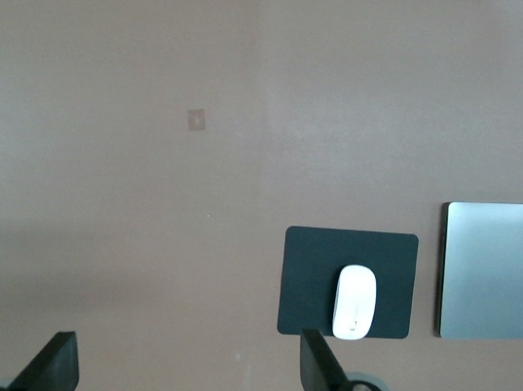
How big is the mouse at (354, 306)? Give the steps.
Real size ≈ 11.2 cm
Edge pixels: (350, 340), (360, 265)
Apparent size = √((360 − 350)² + (340 − 265)²) = 76 px
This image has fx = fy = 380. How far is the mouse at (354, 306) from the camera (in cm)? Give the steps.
Distance from the camera = focal length × real size ÷ apparent size = 380 × 11.2 ÷ 76 = 56.0 cm
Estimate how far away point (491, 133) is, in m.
0.567
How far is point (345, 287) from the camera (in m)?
0.549
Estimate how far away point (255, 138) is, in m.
0.536
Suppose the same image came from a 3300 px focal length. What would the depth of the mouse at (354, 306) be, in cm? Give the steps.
Distance from the camera = focal length × real size ÷ apparent size = 3300 × 11.2 ÷ 76 = 486.3 cm
